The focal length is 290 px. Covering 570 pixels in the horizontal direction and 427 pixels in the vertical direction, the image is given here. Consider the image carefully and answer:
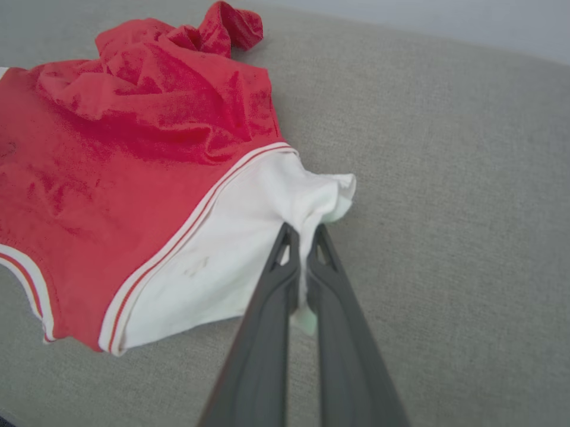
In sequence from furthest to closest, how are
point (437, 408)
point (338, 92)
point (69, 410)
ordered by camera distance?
point (338, 92)
point (69, 410)
point (437, 408)

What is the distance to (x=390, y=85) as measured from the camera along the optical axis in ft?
0.96

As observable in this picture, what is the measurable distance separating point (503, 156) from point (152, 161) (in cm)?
31.3

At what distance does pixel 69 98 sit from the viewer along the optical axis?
0.26 metres

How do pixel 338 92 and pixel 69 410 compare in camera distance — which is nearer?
pixel 69 410

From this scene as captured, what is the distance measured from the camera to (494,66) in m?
0.31

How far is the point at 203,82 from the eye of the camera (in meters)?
0.24

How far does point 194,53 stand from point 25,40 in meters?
0.32

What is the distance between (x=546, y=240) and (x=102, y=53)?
451 mm

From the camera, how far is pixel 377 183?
245 millimetres

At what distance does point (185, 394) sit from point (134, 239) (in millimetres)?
118

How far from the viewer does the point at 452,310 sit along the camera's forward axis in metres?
0.20

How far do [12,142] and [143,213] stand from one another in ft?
0.53

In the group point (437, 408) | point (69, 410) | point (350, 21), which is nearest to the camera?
point (437, 408)

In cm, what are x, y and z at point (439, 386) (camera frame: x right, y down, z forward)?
(10.5, 11.8, 18.8)

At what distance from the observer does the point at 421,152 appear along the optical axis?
0.26 meters

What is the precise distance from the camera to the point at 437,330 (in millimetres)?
200

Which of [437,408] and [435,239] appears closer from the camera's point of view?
[437,408]

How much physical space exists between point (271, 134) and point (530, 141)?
0.24 metres

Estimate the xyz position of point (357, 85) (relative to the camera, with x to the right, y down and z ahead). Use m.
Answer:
(0.075, -0.134, 0.295)

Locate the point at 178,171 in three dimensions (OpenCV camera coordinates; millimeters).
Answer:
(-88, -35, 243)

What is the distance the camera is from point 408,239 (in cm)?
22.6

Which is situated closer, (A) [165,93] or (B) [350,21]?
(A) [165,93]
